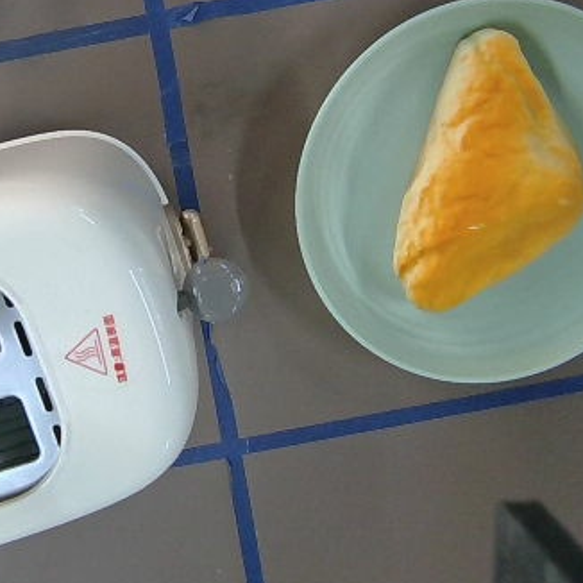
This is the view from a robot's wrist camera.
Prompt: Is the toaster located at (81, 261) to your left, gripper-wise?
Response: Yes.

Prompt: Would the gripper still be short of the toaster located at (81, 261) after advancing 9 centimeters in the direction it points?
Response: Yes.

